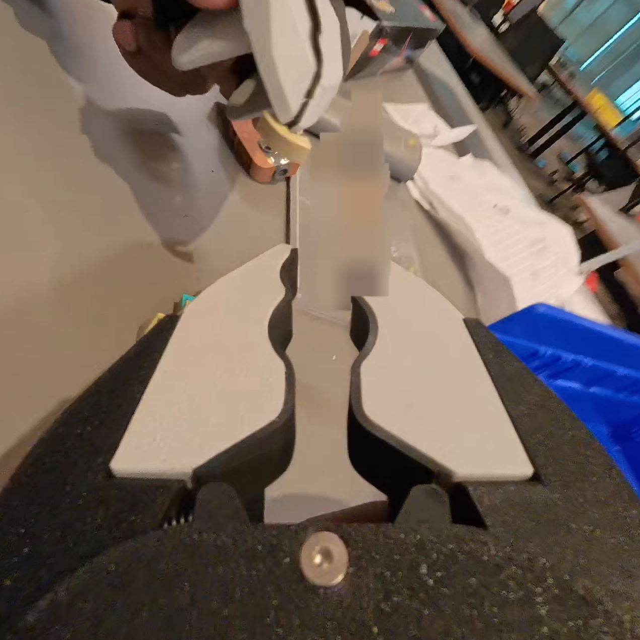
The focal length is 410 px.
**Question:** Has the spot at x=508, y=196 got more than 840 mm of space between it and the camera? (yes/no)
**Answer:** No

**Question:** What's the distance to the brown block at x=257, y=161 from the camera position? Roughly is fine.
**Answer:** About 262 mm

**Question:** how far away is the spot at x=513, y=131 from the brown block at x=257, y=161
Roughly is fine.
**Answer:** About 5528 mm

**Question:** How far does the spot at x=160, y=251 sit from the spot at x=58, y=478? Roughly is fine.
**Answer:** About 160 mm

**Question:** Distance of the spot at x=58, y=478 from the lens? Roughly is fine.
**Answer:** About 65 mm

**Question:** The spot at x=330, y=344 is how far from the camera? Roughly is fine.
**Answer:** About 244 mm

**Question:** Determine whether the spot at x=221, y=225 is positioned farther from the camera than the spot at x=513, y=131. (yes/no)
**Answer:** No

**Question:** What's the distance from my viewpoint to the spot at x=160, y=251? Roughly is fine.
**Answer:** About 207 mm

